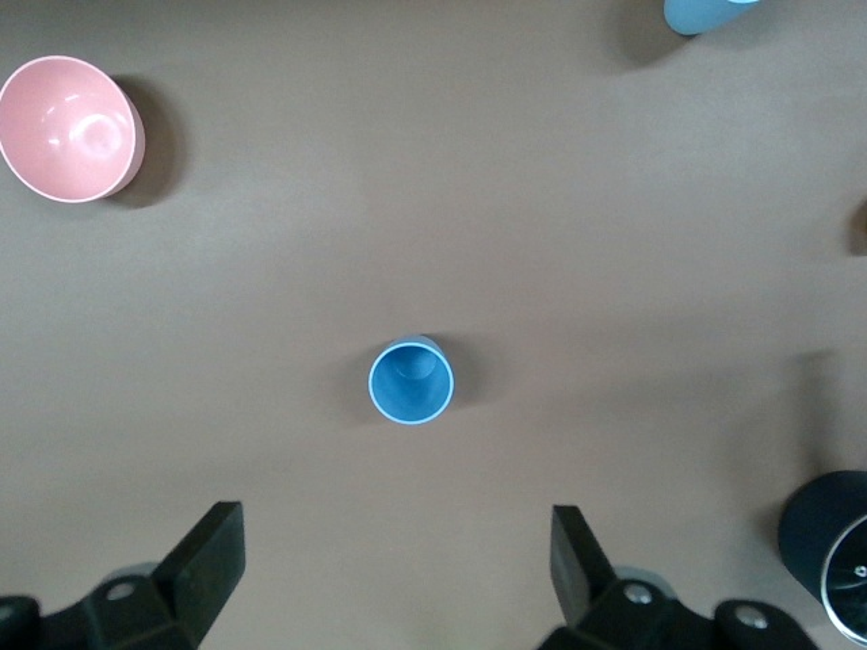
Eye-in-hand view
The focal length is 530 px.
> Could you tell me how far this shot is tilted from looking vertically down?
10 degrees.
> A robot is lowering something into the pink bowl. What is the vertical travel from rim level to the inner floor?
4.3 cm.
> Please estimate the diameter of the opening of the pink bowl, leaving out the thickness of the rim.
12.4 cm.
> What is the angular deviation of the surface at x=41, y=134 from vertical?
42 degrees.
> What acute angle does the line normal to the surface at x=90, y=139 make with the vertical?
12 degrees.
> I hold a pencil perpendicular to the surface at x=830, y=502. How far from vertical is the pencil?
84 degrees.
